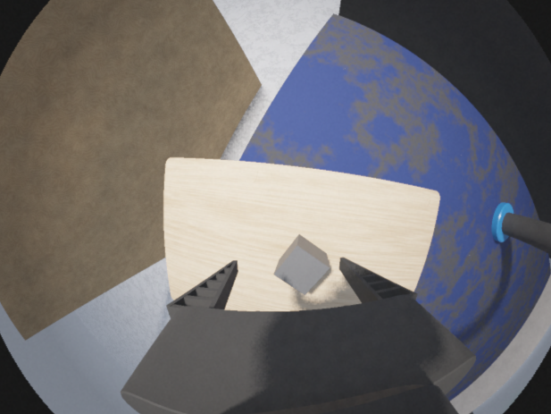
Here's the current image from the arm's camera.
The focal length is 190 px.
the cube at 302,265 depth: 0.243m.
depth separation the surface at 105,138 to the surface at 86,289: 0.077m.
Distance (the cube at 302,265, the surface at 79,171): 0.518m.
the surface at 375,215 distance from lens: 0.270m.
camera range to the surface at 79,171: 0.268m.
